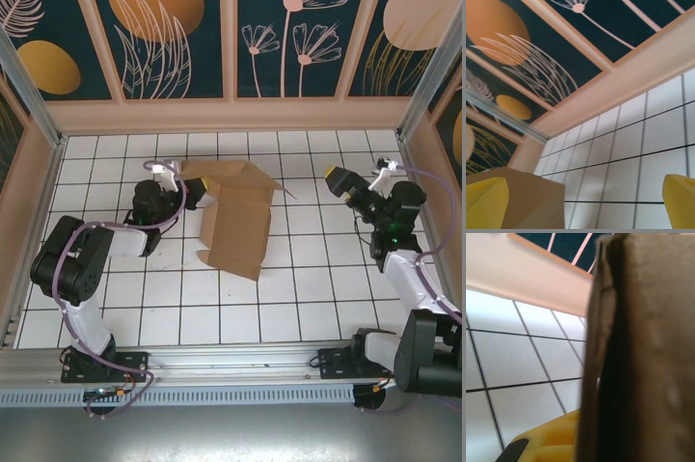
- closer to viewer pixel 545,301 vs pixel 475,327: Pixel 475,327
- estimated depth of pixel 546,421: 25.6 cm
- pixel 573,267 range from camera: 45.1 cm
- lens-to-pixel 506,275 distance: 38.7 cm
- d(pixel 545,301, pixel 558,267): 9.5 cm
